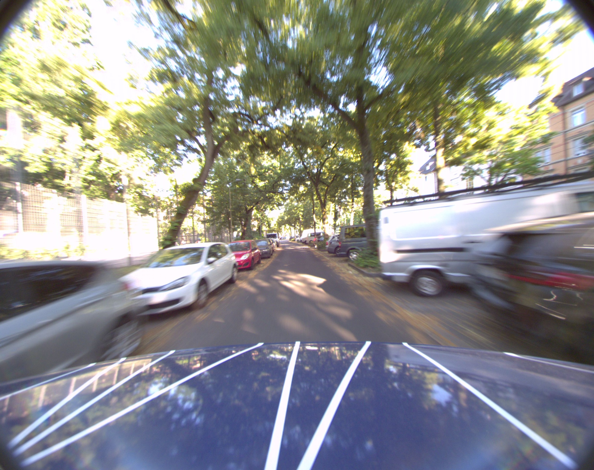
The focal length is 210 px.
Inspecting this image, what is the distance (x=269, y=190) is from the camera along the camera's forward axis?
26.0m

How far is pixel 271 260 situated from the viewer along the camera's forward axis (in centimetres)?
1456

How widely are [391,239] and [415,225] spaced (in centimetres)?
57

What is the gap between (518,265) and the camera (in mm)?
2320

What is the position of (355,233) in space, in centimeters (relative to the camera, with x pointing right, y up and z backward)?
(293, 21, -1064)

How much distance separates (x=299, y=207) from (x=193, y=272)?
1822 inches

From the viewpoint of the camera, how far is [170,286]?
4.24 meters

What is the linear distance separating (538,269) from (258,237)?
37288mm

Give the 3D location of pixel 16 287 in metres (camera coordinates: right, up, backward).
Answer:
(-2.52, -0.45, -1.87)

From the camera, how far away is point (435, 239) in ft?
14.5

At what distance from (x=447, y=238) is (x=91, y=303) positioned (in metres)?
5.85

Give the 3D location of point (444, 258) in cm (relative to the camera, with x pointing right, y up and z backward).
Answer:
(307, -45, -437)

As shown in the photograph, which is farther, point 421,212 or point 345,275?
point 345,275

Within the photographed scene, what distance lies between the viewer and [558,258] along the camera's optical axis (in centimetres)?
197

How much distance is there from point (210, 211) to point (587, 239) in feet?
74.8

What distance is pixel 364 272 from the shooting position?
7.94 metres

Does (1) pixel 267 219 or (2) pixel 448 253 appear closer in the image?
(2) pixel 448 253

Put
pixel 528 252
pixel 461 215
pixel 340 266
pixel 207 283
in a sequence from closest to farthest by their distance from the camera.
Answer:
pixel 528 252, pixel 461 215, pixel 207 283, pixel 340 266

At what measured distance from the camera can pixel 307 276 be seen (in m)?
8.34

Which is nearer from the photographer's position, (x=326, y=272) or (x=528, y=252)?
(x=528, y=252)

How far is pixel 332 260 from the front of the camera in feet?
43.5

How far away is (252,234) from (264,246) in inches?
932

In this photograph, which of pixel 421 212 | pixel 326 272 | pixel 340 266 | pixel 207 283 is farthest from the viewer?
pixel 340 266
